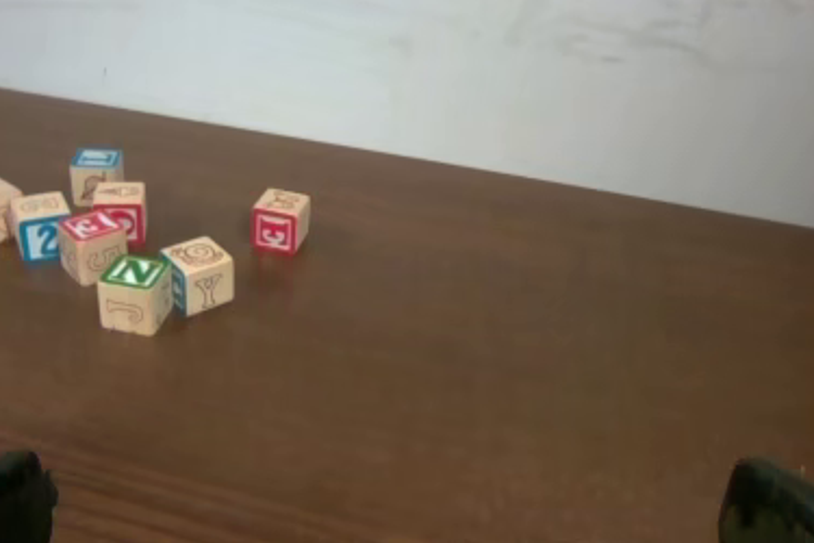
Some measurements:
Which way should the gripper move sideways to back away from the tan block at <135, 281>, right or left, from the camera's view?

Right

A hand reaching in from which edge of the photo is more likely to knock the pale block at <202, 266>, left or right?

Left

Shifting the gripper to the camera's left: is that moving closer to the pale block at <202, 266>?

Yes

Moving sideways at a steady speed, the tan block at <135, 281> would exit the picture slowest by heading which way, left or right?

Right

